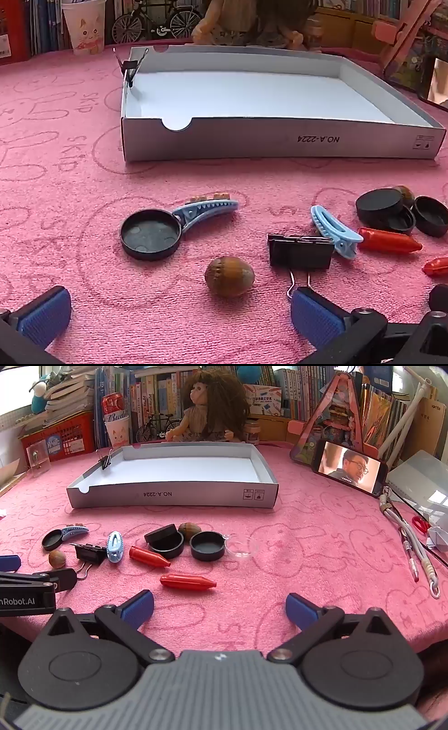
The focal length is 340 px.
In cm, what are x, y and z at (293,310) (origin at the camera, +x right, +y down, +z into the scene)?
(3.2, 5.6, 14.0)

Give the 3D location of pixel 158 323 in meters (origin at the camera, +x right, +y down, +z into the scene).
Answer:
(-0.029, 0.064, 0.142)

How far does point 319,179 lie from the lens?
0.248m

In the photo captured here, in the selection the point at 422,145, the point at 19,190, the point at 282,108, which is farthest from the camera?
the point at 282,108

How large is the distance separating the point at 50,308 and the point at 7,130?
24.7cm

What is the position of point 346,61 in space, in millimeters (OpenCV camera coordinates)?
(182, -176, 449)

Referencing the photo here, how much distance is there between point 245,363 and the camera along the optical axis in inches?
5.14

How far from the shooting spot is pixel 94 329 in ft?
0.440

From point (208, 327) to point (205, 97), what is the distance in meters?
0.260

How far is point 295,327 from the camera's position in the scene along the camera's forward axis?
0.138 meters

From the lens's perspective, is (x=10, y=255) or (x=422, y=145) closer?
(x=10, y=255)

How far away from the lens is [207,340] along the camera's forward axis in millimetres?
138

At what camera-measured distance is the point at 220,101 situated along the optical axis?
0.344 m

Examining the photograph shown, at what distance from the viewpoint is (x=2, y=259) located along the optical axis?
15.7 cm

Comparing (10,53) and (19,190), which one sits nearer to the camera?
(19,190)

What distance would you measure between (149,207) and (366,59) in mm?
593

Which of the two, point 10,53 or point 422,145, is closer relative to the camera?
point 422,145

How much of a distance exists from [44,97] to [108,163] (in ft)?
0.602

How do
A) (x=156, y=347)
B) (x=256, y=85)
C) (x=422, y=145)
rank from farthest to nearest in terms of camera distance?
(x=256, y=85)
(x=422, y=145)
(x=156, y=347)

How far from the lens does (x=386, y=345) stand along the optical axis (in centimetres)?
7.9

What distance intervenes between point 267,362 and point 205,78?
342 mm

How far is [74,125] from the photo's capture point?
11.38 inches

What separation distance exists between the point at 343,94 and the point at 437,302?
1.047 feet
